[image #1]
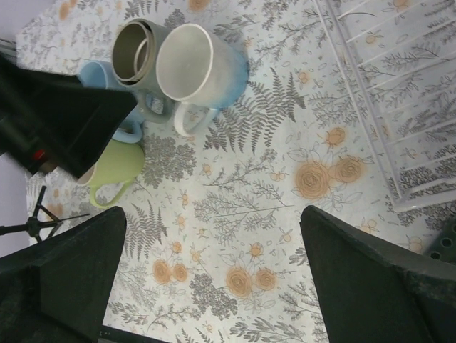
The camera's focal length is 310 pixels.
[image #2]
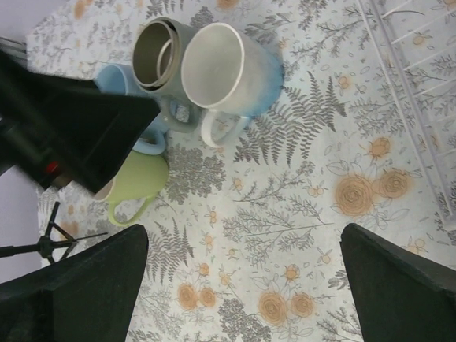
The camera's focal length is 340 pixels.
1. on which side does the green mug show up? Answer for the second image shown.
left
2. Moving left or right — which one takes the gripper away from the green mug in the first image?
right
